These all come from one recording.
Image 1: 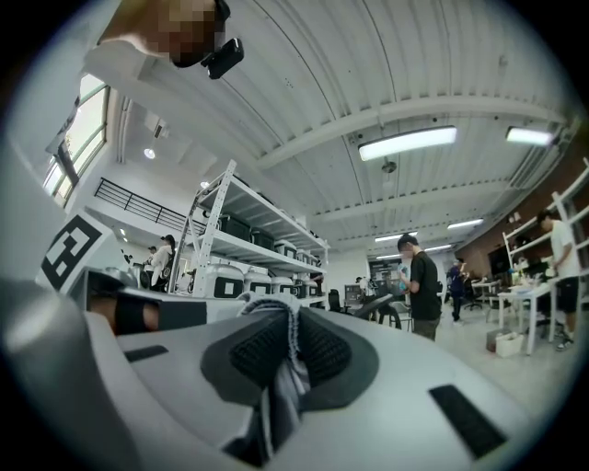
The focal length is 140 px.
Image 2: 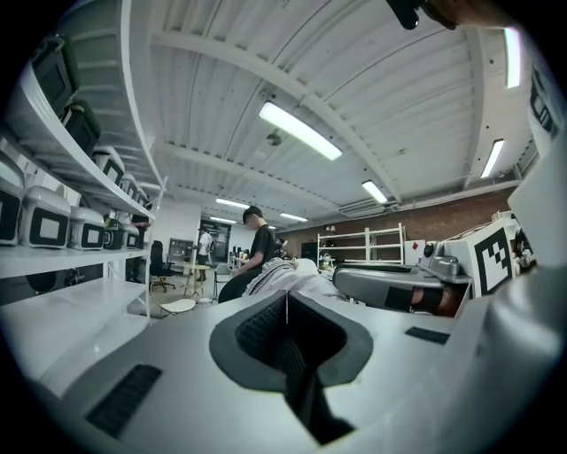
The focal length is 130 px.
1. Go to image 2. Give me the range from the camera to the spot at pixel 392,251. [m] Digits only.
3.39
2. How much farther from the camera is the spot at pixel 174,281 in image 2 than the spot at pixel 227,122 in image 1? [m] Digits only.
1.79
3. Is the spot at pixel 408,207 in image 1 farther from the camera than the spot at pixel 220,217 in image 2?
Nope
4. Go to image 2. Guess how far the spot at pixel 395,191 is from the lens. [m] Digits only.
2.91
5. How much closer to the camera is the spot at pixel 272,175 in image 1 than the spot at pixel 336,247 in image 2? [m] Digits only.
2.32
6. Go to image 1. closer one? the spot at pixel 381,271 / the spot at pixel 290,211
spot at pixel 290,211
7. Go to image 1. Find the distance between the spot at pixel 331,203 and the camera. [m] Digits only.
2.98
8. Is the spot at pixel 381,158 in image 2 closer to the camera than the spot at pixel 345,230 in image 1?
Yep
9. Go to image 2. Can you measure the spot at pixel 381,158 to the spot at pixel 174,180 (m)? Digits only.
5.18
